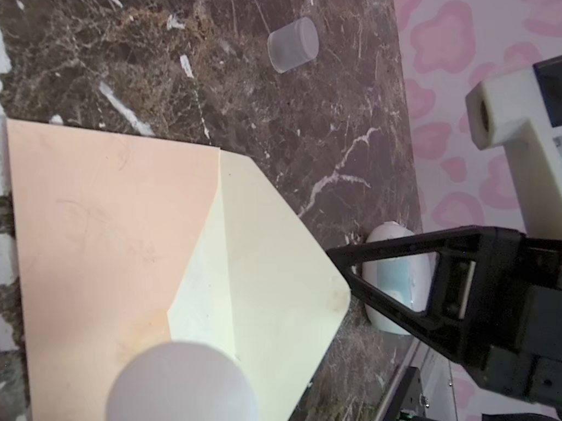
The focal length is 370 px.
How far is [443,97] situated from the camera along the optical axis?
0.643 meters

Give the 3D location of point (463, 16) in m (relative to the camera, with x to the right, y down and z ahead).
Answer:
(0.235, -0.248, 0.617)

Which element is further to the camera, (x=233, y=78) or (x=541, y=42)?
(x=541, y=42)

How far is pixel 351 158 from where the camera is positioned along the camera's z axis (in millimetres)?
385

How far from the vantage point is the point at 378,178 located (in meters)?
0.454

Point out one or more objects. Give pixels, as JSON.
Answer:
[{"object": "tube", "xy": [181, 416]}]

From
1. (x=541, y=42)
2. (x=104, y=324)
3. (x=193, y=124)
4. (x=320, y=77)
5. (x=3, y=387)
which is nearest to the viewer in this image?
(x=3, y=387)

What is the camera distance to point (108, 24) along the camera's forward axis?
0.145 m

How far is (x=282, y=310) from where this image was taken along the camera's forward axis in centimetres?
22.0

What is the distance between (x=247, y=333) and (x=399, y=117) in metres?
0.430

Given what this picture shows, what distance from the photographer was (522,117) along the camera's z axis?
0.718 feet

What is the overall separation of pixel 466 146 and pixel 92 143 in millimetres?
611

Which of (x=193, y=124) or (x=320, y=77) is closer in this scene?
(x=193, y=124)

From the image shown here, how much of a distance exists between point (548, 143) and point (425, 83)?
46.6 centimetres

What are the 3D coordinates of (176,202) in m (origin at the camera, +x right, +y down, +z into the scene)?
(-0.049, -0.003, 0.164)

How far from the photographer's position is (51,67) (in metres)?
0.119

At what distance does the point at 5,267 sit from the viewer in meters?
0.098

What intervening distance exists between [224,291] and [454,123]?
1.798 feet
